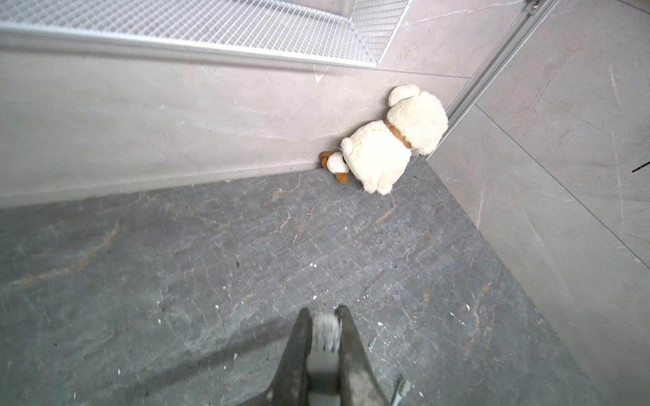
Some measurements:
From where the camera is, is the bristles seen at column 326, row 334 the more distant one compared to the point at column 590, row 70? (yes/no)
no
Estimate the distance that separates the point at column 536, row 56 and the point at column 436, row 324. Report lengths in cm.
57.8 centimetres
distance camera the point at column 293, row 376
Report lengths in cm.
6.1 centimetres
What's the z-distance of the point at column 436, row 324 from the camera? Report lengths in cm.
42.5 centimetres
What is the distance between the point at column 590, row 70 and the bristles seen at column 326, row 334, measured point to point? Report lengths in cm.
68.0 centimetres
